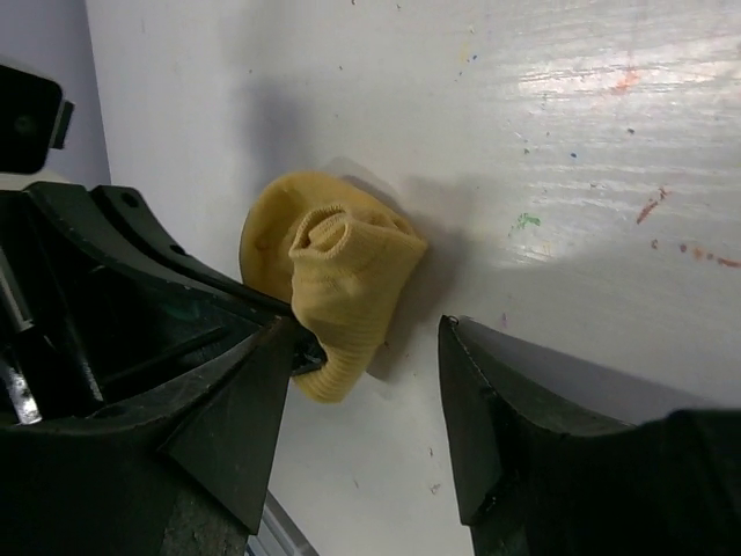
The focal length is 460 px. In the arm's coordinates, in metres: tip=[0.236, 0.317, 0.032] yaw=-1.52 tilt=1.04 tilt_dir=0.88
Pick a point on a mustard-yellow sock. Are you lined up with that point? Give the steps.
Mustard-yellow sock: at (337, 279)
Where the gripper would land if it went straight down: (369, 330)
Error right in the picture ≈ 0.000 m
Error up in the picture ≈ 0.019 m
Picture right, in the arm's axes = (cos(yaw), sin(yaw)) = (cos(-1.52), sin(-1.52)) = (0.051, -0.999)
Picture up, in the arm's axes = (-sin(yaw), cos(yaw)) = (0.999, 0.051)
Move = error right · picture right + error up · picture up = 0.000 · (0.051, -0.999) + 0.019 · (0.999, 0.051) = (0.019, 0.001) m
Target = tip + move = (0.236, 0.317) + (0.019, 0.001) = (0.255, 0.318) m
Distance to move = √(0.019² + 0.001²) = 0.019 m
Lined up (within 0.02 m)? 0.019 < 0.02, so yes
